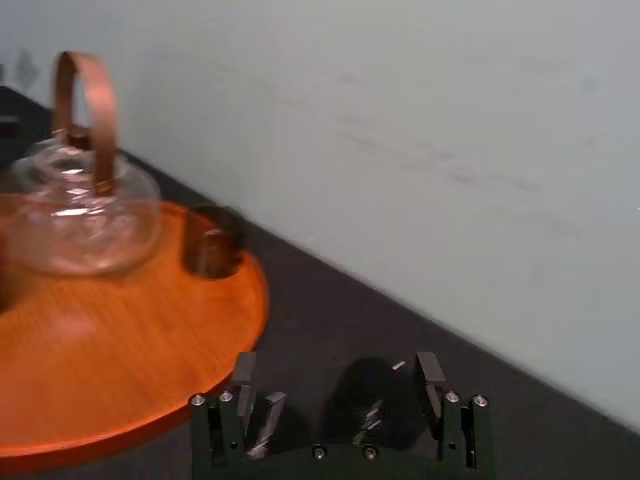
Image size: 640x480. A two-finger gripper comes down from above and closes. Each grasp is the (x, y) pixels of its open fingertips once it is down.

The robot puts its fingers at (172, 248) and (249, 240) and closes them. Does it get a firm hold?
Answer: Yes

